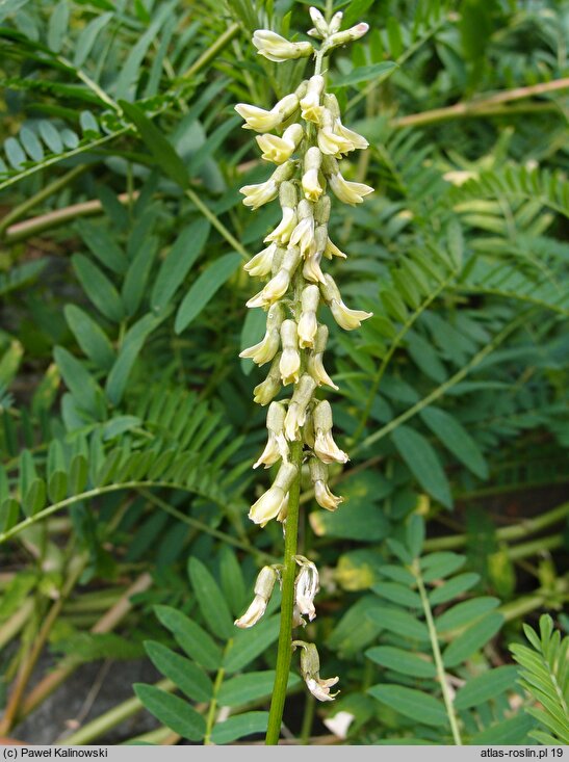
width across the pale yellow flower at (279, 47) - 0.6 cm.
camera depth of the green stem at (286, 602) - 23.8 cm.
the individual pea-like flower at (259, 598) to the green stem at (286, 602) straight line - 1.3 cm.
